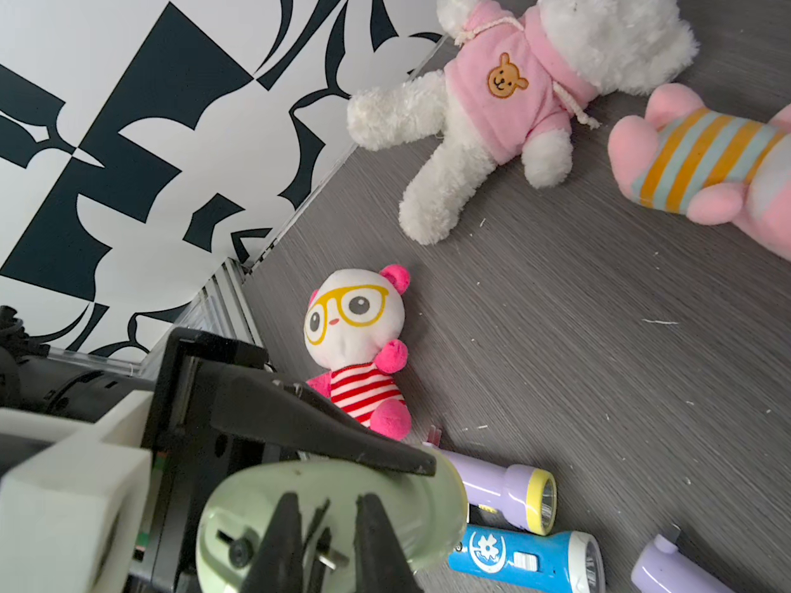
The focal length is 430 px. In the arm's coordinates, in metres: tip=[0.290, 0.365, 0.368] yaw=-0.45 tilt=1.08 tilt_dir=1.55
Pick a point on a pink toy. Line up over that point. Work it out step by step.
Pink toy: pixel (687, 153)
Spot straight below the gripper: (604, 505)
Error right in the image: about 0.120 m
Error up in the image: about 0.219 m
Image right, in the arm's axes = (cos(yaw), sin(yaw)) = (cos(-0.45), sin(-0.45)) = (0.900, -0.435)
Image up, in the arm's axes = (-sin(yaw), cos(yaw)) = (0.435, 0.900)
Move = error right * image right + error up * image up = 0.120 * (0.900, -0.435) + 0.219 * (0.435, 0.900) = (0.203, 0.145) m
Target = tip + move = (0.290, 0.365) + (0.203, 0.145) = (0.493, 0.510) m
Distance to move = sqrt(0.203^2 + 0.145^2) = 0.249 m
Lined up already (within 0.02 m)? 0.249 >= 0.02, so no
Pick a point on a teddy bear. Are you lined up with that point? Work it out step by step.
Teddy bear: pixel (603, 37)
Spot straight below the gripper: (604, 505)
Error right in the image: about 0.095 m
Error up in the image: about 0.338 m
Image right, in the arm's axes = (cos(yaw), sin(yaw)) = (cos(-0.45), sin(-0.45)) = (0.900, -0.435)
Image up, in the arm's axes = (-sin(yaw), cos(yaw)) = (0.435, 0.900)
Move = error right * image right + error up * image up = 0.095 * (0.900, -0.435) + 0.338 * (0.435, 0.900) = (0.233, 0.263) m
Target = tip + move = (0.290, 0.365) + (0.233, 0.263) = (0.523, 0.628) m
Distance to move = sqrt(0.233^2 + 0.263^2) = 0.351 m
Lined up (within 0.02 m)? 0.351 >= 0.02, so no
